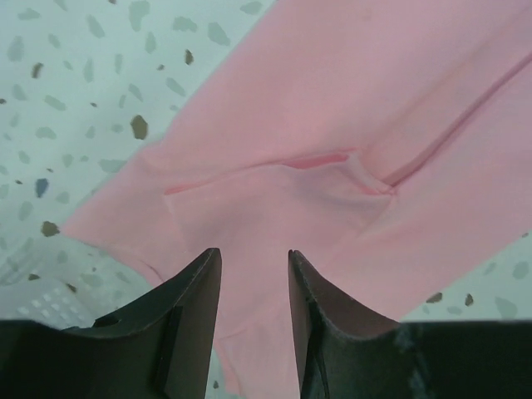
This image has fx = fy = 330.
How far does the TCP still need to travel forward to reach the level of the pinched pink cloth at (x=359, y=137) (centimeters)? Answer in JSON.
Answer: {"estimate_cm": 10.9}
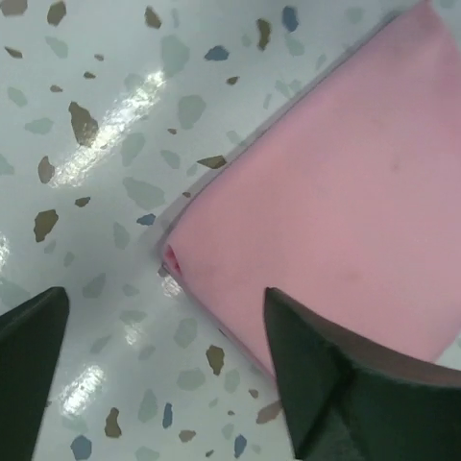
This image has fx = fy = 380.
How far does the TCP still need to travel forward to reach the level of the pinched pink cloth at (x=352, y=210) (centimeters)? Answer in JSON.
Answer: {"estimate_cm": 10.5}
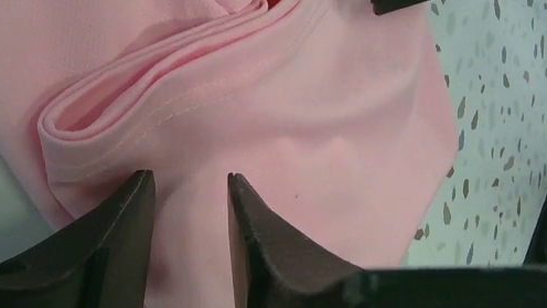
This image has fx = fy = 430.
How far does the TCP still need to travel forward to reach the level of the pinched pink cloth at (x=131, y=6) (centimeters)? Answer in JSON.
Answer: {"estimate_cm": 4.5}
